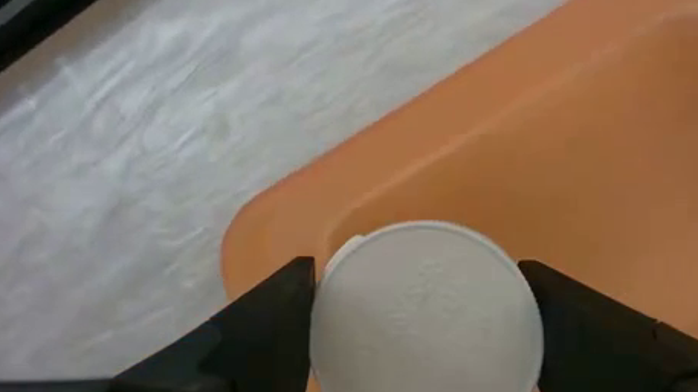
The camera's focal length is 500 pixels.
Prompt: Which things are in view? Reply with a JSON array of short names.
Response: ["round white lid", "orange tray", "black gripper fingers", "wrinkled white sheet", "dark object in the top left corner"]

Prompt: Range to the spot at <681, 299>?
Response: 180 mm

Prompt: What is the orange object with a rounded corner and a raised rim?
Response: It looks like a shallow plastic tray.

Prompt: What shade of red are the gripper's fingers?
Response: They aren't red; they're black.

